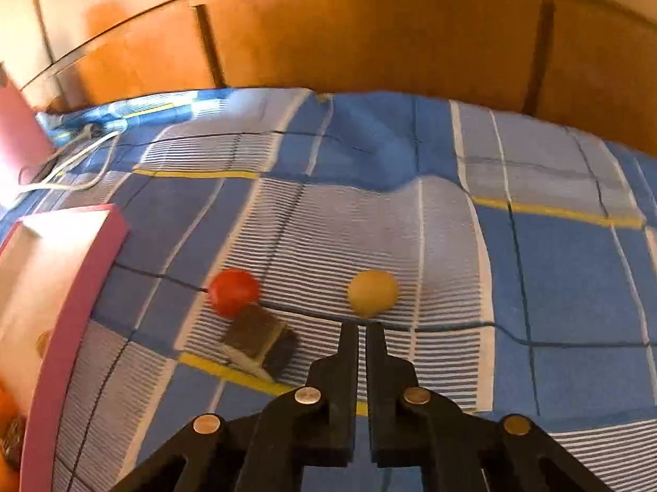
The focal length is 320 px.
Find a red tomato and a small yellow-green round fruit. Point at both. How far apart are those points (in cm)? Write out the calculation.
Red tomato: pixel (235, 289), depth ≈ 16.8 cm
Small yellow-green round fruit: pixel (372, 291), depth ≈ 16.8 cm
Gap across the image ≈ 7.6 cm
Depth gap = 16.8 − 16.8 = 0.0 cm
Straight-line distance = √(gap across the image² + depth gap²) = √(7.6² + 0.0²) = 7.6 cm
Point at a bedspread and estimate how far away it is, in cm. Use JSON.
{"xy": [580, 287], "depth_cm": 17.6}
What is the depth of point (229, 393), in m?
0.15
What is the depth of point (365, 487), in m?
0.12
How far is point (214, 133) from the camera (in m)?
0.30
